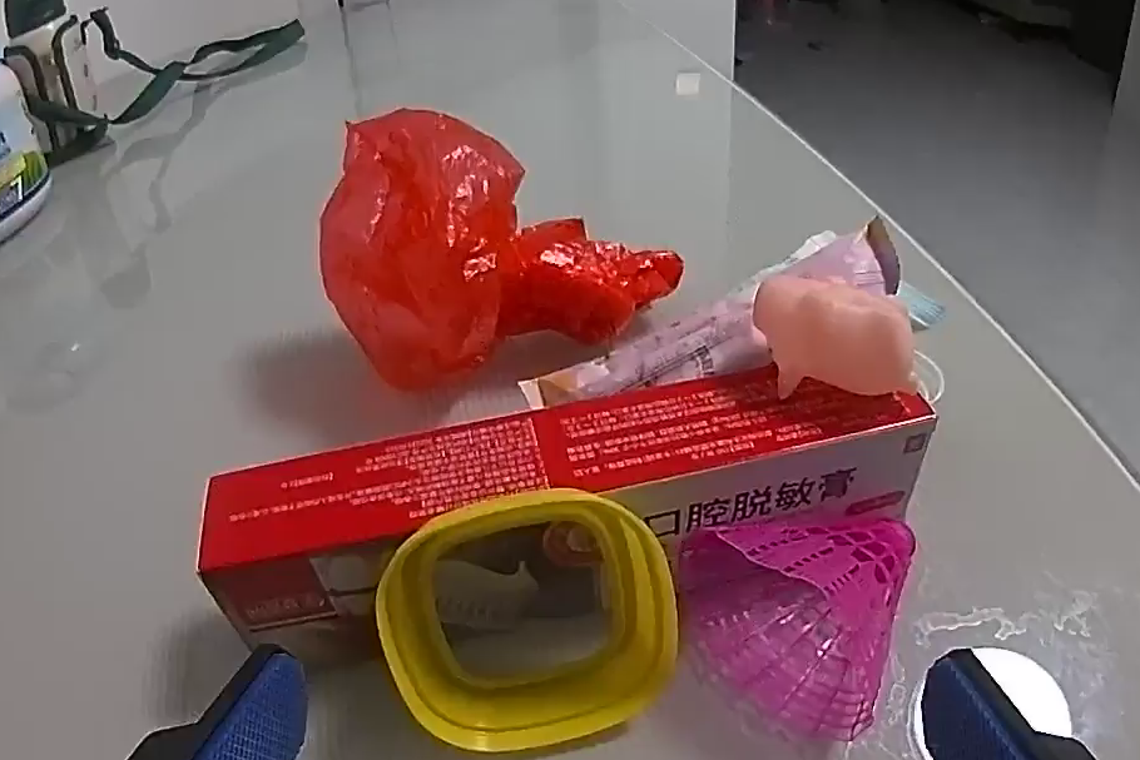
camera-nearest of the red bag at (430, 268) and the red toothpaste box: The red toothpaste box.
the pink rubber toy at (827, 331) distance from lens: 20.0 cm.
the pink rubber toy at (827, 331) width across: 2.9 cm.
